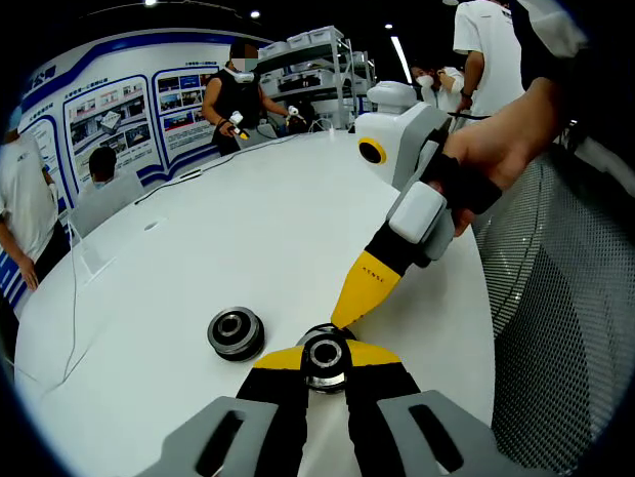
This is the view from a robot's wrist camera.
Input: Along the viewing direction, how far away is the spot at pixel x=302, y=228? (Unit: inches) No need to be exact. Write numbers in words.
Output: Eleven inches
Input: Please estimate how far the spot at pixel x=306, y=151 lies from the spot at pixel x=252, y=307. (Unit: inches) No need to be exact. Write numbers in words.
Output: Twenty-nine inches
Input: Does the gap between the lens and the spot at pixel x=430, y=204 exceed 8.7 inches? Return a boolean.
Output: False
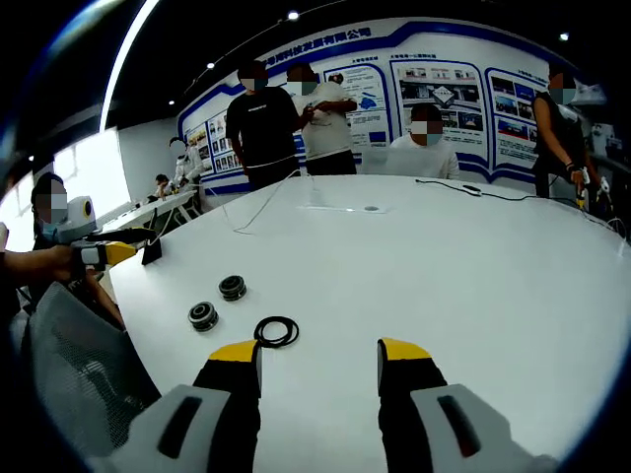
Input: Along the viewing direction, how far away is the spot at pixel x=476, y=313? (Unit: inches) No need to be exact. Write numbers in words.
Output: Eight inches
Input: Please estimate how far the spot at pixel x=206, y=93 lies from the spot at pixel x=370, y=146. (Unit: inches) No need to be exact. Write numbers in words.
Output: One hundred sixteen inches
Input: Does the gap between the lens and the spot at pixel x=206, y=93 exceed 200 inches? Return a boolean.
Output: False
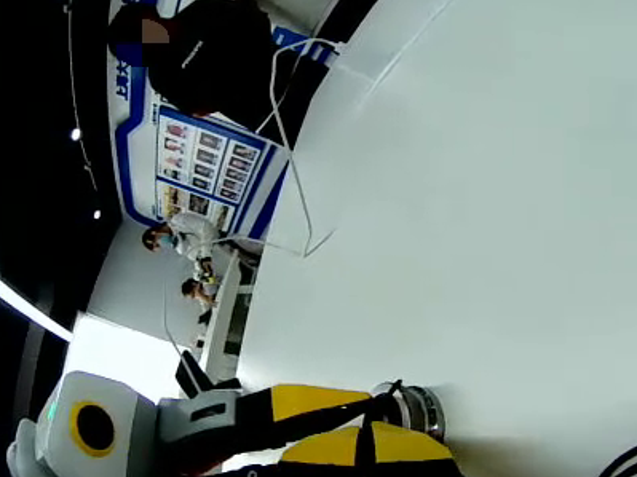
Input: Along the viewing direction, how far away is the spot at pixel x=498, y=429? (Unit: inches) No need to be exact. Write numbers in words.
Output: Four inches
Input: Please estimate how far the spot at pixel x=123, y=249 lies from the spot at pixel x=382, y=375. (Unit: inches) No need to be exact. Write numbers in words.
Output: One hundred seventy-seven inches
Input: Does the gap between the lens and the spot at pixel x=399, y=286 exceed 4 inches? Return a boolean.
Output: True
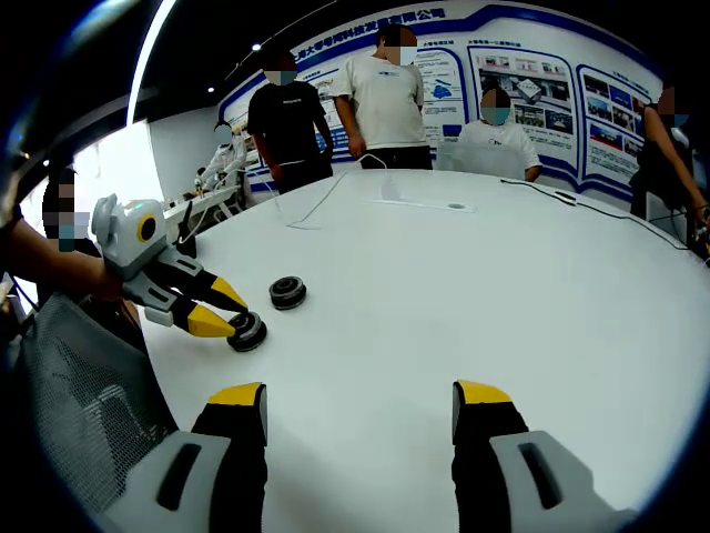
Input: Along the viewing direction, how far away is the spot at pixel x=490, y=396? (Unit: inches) No need to be exact. Write numbers in words.
Output: Three inches
Input: Please estimate how far the spot at pixel x=490, y=396 lies from the spot at pixel x=536, y=295. (Unit: inches) No need to be exact. Write numbers in words.
Output: Eight inches
Input: Does the gap between the lens and the spot at pixel x=336, y=442 exceed 7 inches? Return a boolean.
Output: False
